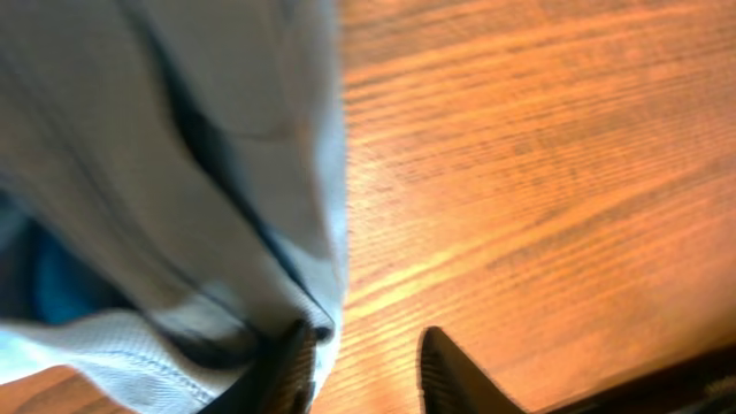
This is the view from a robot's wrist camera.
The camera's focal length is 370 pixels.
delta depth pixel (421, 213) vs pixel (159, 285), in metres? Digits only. 0.025
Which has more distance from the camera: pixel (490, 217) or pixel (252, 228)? pixel (490, 217)
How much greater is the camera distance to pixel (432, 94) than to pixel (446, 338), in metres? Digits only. 0.036
